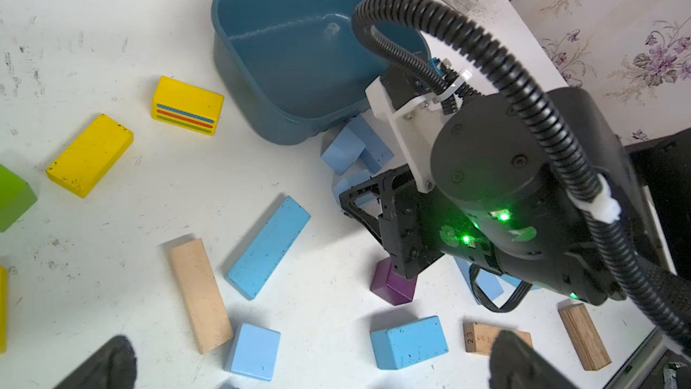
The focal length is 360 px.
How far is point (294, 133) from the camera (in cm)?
33.9
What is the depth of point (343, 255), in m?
0.345
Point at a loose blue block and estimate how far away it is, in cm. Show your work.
Position in the image: (253, 351)
Opposite edges: (231, 346), (276, 358)
Apparent size = √((276 − 231)² + (358 − 346)²) = 47 px
Physical size ≈ 3.3 cm
Distance from the camera = focal length × physical size ÷ apparent size = 360 × 3.3 ÷ 47 = 25.3 cm
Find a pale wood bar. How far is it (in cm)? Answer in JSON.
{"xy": [201, 295], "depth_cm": 27.0}
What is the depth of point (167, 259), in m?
0.285
